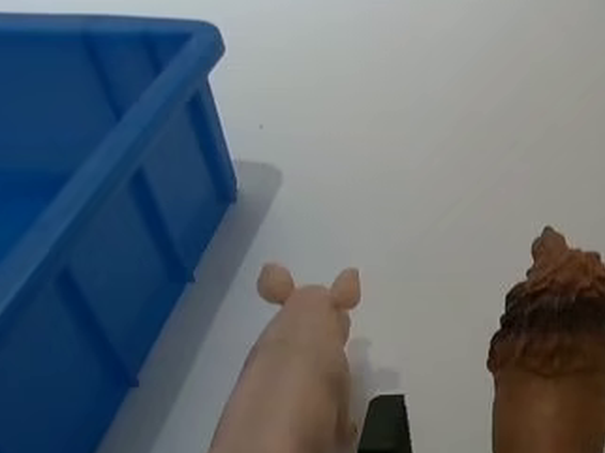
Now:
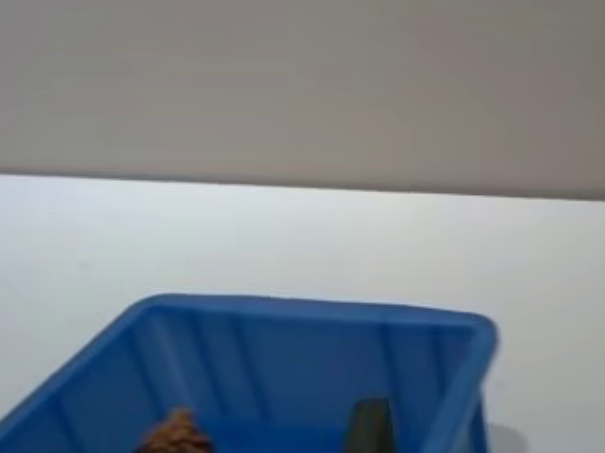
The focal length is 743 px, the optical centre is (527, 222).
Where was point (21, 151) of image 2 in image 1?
out of view
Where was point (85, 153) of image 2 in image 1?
out of view
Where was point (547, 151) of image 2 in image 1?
out of view
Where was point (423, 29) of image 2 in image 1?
out of view
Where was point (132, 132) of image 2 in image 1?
out of view
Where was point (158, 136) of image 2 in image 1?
out of view
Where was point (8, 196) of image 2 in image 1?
out of view
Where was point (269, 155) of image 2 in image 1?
out of view
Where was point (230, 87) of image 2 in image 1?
out of view
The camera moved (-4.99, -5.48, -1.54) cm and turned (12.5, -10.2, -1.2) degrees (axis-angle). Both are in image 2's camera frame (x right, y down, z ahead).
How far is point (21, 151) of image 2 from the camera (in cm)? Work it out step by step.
Match in image 1: out of view, so can't triangulate
Depth by eye ≈ 69.7 cm
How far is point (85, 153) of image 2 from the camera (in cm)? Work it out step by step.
Match in image 1: out of view, so can't triangulate
Depth by eye ≈ 67.8 cm
